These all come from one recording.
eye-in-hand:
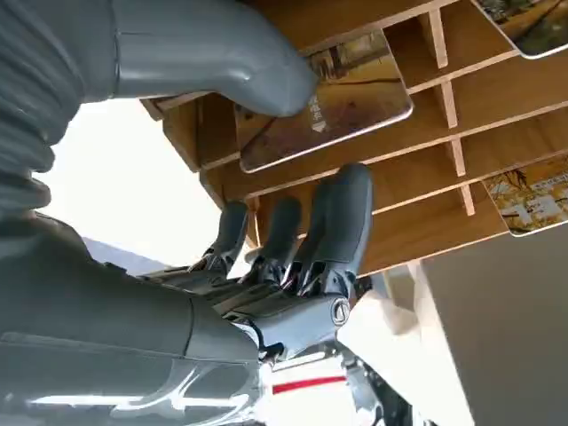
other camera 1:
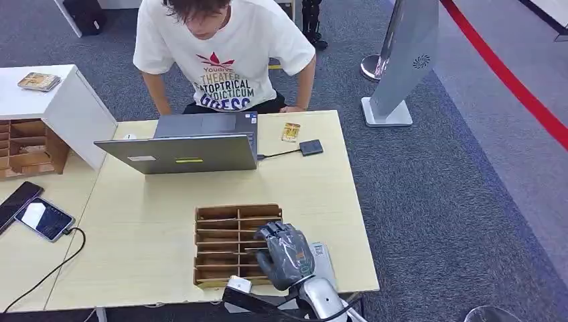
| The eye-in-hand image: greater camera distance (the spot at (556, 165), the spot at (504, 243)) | spot at (504, 243) |
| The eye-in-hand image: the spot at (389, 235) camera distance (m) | 0.195 |
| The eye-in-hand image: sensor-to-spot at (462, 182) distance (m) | 0.159 |
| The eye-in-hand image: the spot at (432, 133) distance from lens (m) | 0.147 |
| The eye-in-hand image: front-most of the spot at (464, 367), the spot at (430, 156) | spot at (430, 156) |
